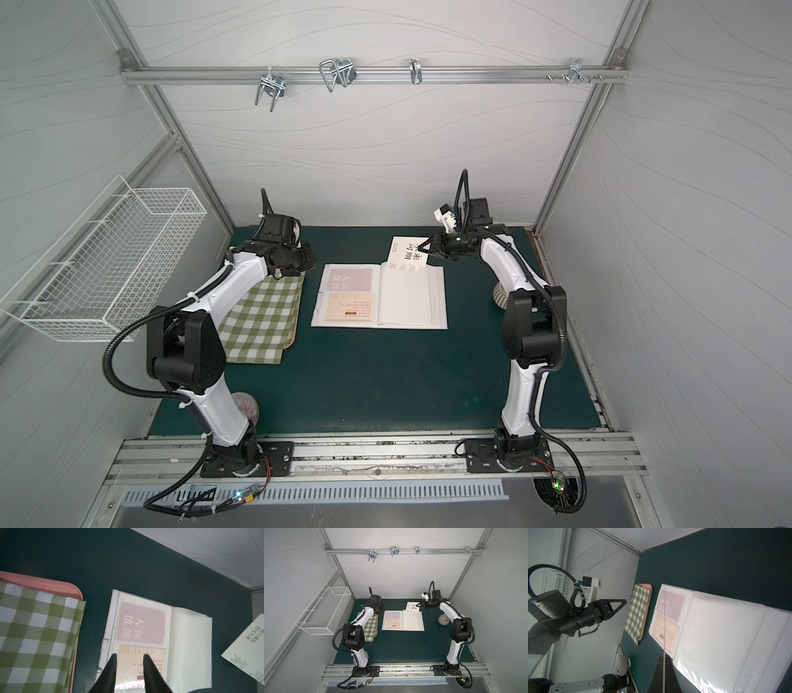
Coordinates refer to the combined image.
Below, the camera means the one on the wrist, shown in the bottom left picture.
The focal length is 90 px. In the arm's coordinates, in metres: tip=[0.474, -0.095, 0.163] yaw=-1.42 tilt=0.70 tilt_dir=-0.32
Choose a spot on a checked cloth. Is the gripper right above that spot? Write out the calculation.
Checked cloth: at (35, 627)
Going straight down, the gripper lands at: (110, 638)
Error right in the image: about -0.139 m
Error up in the image: about 0.028 m
Image right, in the arm's axes = (cos(yaw), sin(yaw)) = (cos(-1.42), sin(-1.42)) = (0.150, -0.989)
Image up, in the arm's axes = (-sin(yaw), cos(yaw)) = (0.989, 0.150)
Move = error right * image right + error up * image up = -0.139 * (0.150, -0.989) + 0.028 * (0.989, 0.150) = (0.007, 0.142) m
Goal = tip + move = (0.474, -0.095) + (0.007, 0.142) = (0.481, 0.047) m
Length of the move = sqrt(0.007^2 + 0.142^2) = 0.142 m
Lined up (within 0.02 m)? 0.142 >= 0.02, so no
